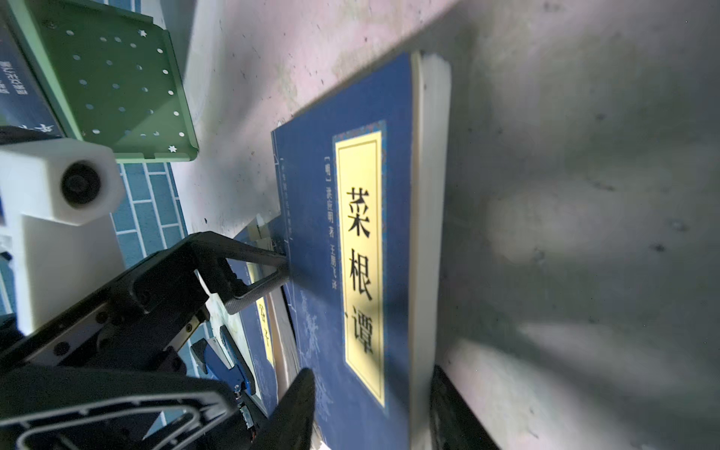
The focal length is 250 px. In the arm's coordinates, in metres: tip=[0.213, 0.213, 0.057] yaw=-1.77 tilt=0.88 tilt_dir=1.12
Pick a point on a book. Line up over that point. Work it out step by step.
Book: at (358, 152)
Going straight down, the gripper lands at: (374, 372)
Offset right in the picture ≈ -0.010 m
Offset up in the picture ≈ 0.076 m
Picture right, in the arm's axes = (cos(yaw), sin(yaw)) = (cos(-1.77), sin(-1.77)) = (-0.198, -0.980)
Picture up, in the arm's axes = (-sin(yaw), cos(yaw)) = (0.980, -0.198)
Move = offset right × picture right + offset up × picture up = -0.010 × (-0.198, -0.980) + 0.076 × (0.980, -0.198) = (0.076, -0.005) m
Target = tip + move = (0.213, 0.213) + (0.076, -0.005) = (0.289, 0.208) m
Distance to move = √(0.076² + (-0.005)²) = 0.076 m
Already lined up (within 0.02 m)? 0.076 ≥ 0.02, so no
